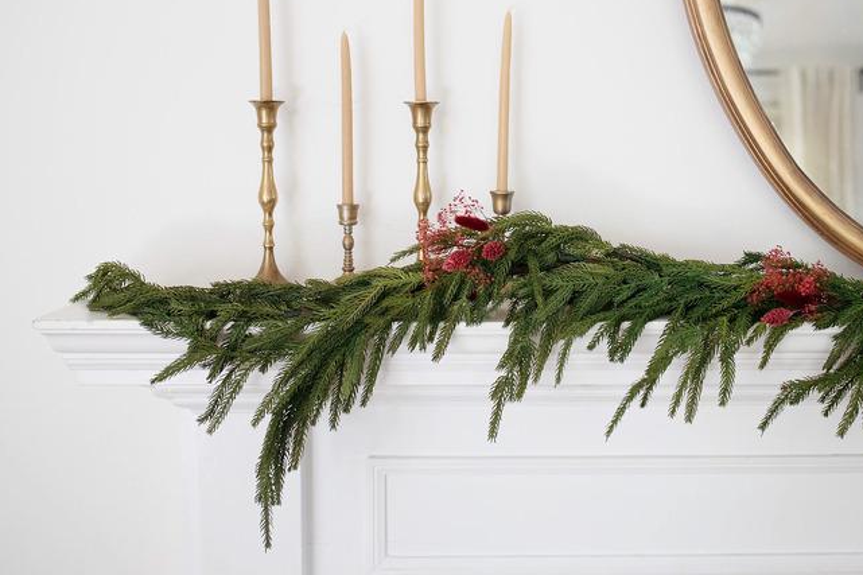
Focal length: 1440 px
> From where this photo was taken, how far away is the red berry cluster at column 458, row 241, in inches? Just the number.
67.0
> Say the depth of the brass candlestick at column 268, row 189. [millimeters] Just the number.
1801
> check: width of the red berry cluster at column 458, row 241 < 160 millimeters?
Yes
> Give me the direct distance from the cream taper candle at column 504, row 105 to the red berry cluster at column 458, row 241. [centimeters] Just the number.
19.7
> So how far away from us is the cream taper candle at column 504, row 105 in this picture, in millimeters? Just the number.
1791
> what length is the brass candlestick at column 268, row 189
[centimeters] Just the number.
22.7
